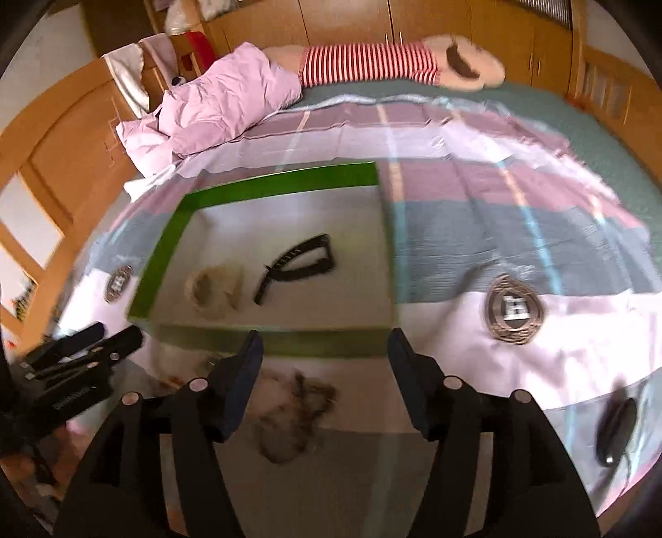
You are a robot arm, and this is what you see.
1. nearer the camera? the surface at 395,210 or the surface at 484,107
The surface at 395,210
2. Is the surface at 225,104 at a shallower depth than the surface at 234,441?
No
3. I'm checking: the surface at 364,75 further than 2000 mm from the camera?
No
4. the depth at the surface at 376,106? In mm, please.
Approx. 558 mm
